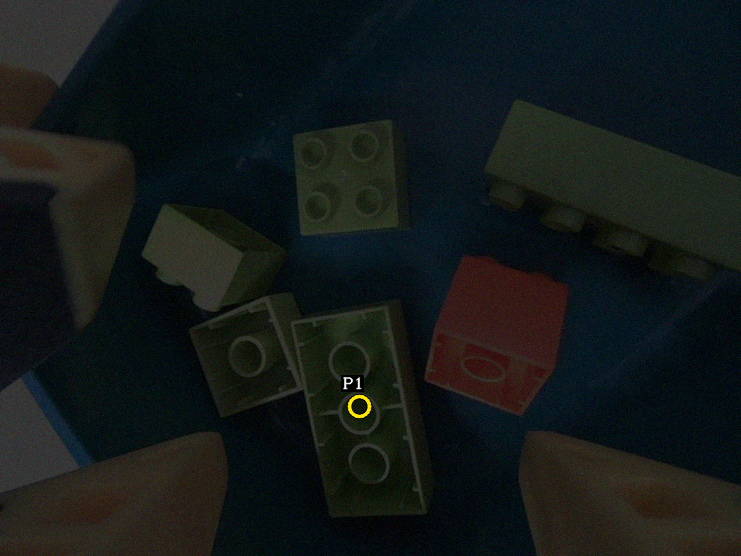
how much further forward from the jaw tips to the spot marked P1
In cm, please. Roughly 4 cm
